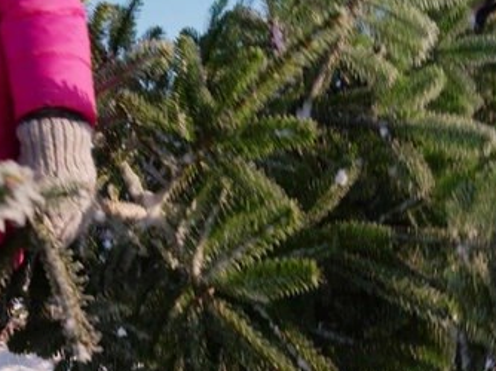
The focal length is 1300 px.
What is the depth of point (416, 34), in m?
2.042
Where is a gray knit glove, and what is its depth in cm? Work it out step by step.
Location: (61, 166)
Edge pixels: (48, 117), (76, 236)
Apparent size = sqrt((76 - 48)**2 + (236 - 117)**2) = 122 px
True size ~ 16.0 cm
Distance = focal length * true size / apparent size = 1300 * 16.0 / 122 = 170.5 cm
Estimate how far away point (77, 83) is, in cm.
176.3
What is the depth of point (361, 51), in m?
2.077
